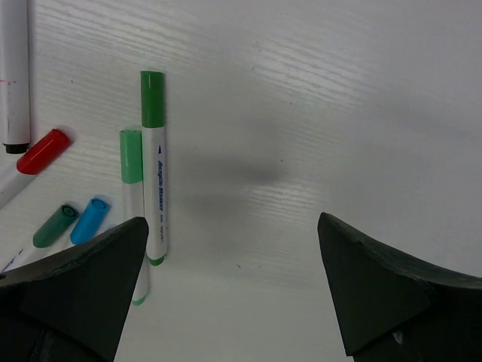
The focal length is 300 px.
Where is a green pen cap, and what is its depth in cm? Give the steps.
Location: (131, 137)
Opposite edges: (130, 129), (132, 183)
Size in the image = √((132 - 130)² + (183 - 129)²) = 54 px
Physical size ≈ 3.3 cm
Distance from the camera = focal length · physical size / size in the image = 300 · 3.3 / 54 = 18.3 cm
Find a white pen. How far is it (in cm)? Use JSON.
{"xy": [17, 26], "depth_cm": 15.0}
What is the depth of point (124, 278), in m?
0.119
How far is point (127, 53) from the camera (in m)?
0.161
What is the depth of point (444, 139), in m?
0.193
